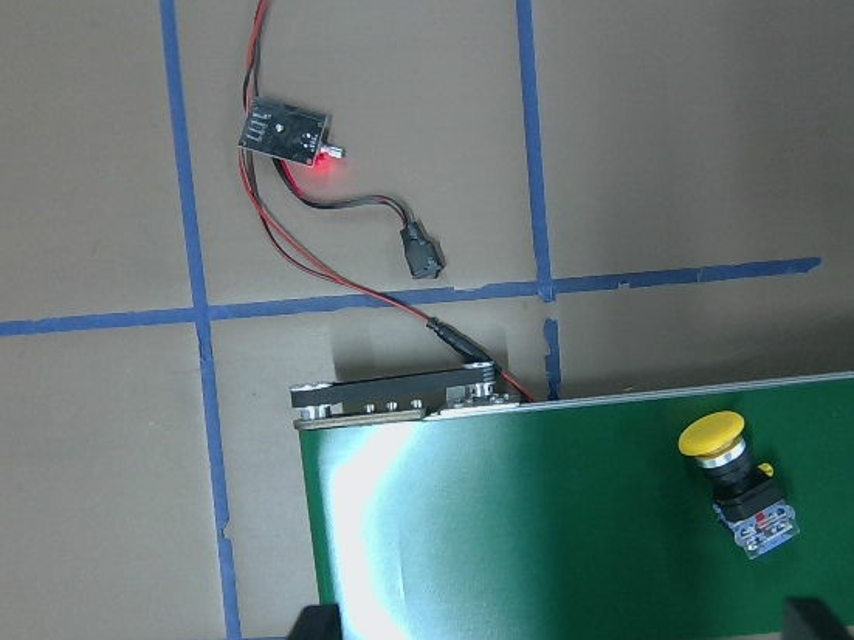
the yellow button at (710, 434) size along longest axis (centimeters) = 4
